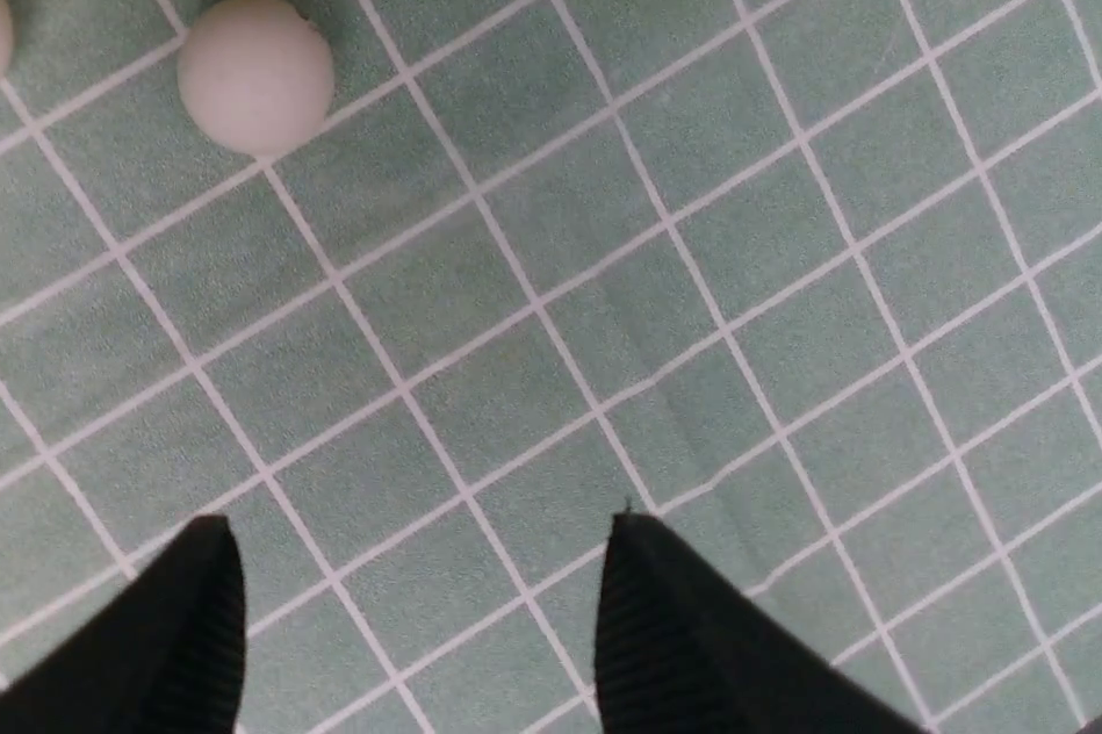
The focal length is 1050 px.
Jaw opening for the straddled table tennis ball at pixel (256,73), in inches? 1.6 inches
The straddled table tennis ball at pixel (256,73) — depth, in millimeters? 258 millimeters
